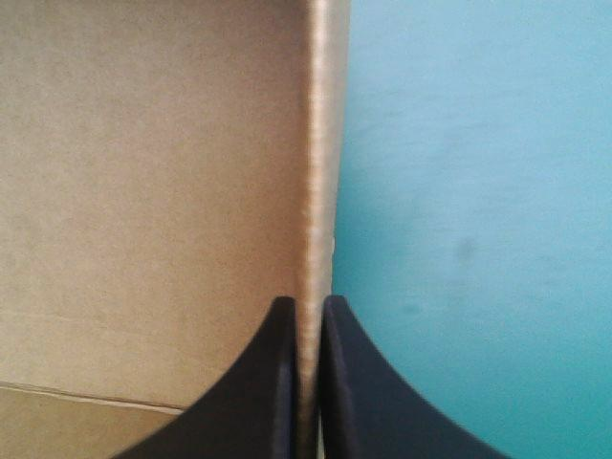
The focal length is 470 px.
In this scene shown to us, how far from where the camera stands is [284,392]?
77mm

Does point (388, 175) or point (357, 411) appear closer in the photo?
point (357, 411)

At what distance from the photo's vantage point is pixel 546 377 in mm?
238

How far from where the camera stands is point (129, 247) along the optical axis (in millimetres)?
193

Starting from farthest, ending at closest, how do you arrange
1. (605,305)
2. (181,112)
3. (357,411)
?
(605,305) → (181,112) → (357,411)

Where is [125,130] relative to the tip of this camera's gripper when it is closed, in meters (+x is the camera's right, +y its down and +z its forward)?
(-0.069, -0.061, 0.058)

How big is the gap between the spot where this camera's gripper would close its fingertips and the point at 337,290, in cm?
11.7

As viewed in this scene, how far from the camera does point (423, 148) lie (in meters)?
0.227

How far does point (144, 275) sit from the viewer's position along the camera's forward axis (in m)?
0.195

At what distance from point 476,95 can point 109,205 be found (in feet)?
0.557

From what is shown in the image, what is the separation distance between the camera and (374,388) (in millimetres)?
79

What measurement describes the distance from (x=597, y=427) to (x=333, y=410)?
0.742ft

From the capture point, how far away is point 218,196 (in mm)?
181

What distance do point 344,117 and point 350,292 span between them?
8.7 cm

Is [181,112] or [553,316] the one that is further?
[553,316]

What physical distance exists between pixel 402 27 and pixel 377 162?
63 millimetres

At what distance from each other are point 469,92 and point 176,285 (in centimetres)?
15.8

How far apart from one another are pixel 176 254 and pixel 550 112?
18.0 centimetres

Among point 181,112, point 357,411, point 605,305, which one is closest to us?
point 357,411

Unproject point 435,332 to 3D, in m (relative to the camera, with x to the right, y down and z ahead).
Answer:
(0.066, 0.063, 0.238)

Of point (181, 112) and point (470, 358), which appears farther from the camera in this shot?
point (470, 358)

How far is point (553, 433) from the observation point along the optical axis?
24.0 centimetres

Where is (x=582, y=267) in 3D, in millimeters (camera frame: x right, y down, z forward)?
(134, 29, 231)

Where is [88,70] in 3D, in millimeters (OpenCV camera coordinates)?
(-81, -51, 177)

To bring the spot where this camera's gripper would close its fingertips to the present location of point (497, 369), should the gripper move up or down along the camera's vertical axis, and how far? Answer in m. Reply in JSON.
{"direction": "down", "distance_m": 0.049}

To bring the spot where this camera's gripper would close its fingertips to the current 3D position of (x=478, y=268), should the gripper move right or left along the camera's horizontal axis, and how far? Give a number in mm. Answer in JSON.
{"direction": "right", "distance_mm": 84}

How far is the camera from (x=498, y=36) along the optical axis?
21.8 cm
